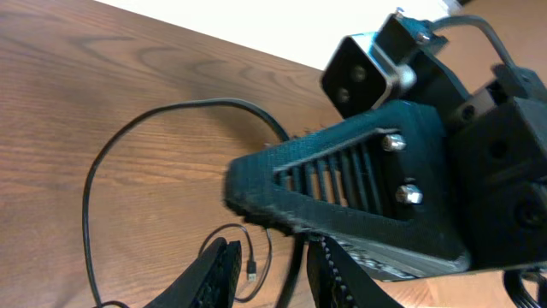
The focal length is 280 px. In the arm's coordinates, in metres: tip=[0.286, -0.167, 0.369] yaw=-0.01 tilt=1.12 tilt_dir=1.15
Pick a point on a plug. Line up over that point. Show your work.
Plug: pixel (251, 264)
Going straight down, the gripper lands at: (85, 292)
Offset right in the picture ≈ 0.248 m
Offset up in the picture ≈ 0.056 m
Picture right, in the arm's axes = (cos(yaw), sin(yaw)) = (cos(-0.01), sin(-0.01)) = (1.000, -0.010)
Picture up, in the arm's axes = (-sin(yaw), cos(yaw)) = (0.010, 1.000)
Move = offset right × picture right + offset up × picture up = 0.248 × (1.000, -0.010) + 0.056 × (0.010, 1.000) = (0.249, 0.054) m
Goal = tip + move = (0.286, -0.167) + (0.249, 0.054) = (0.535, -0.113) m
Distance to move = √(0.249² + 0.054²) = 0.255 m
Already lined up (within 0.02 m)? 0.255 ≥ 0.02, so no
